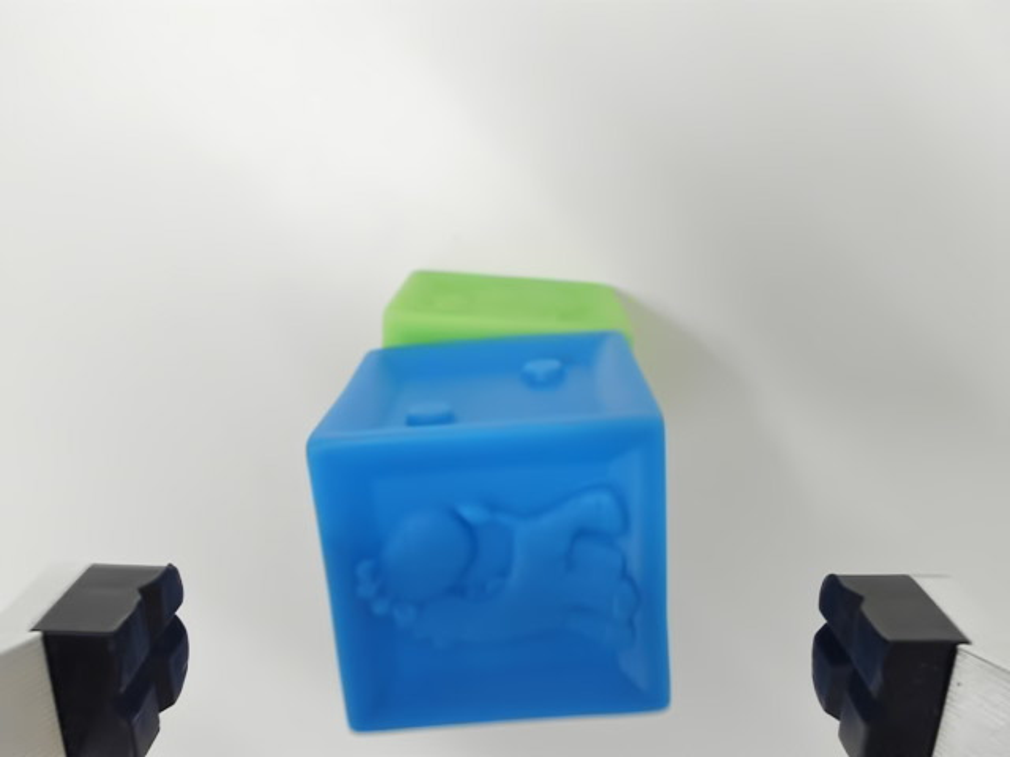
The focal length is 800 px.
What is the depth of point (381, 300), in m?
0.217
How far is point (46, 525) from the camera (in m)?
0.237
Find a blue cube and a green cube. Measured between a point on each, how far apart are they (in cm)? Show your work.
Blue cube: pixel (490, 480), depth ≈ 12.3 cm
Green cube: pixel (436, 306), depth ≈ 17.6 cm
Offset across the image ≈ 3.5 cm
Depth offset = 17.6 - 12.3 = 5.3 cm
Distance = sqrt(offset across the image^2 + depth offset^2) = sqrt(3.5^2 + 5.3^2) = 6.4 cm
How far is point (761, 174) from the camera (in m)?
0.207
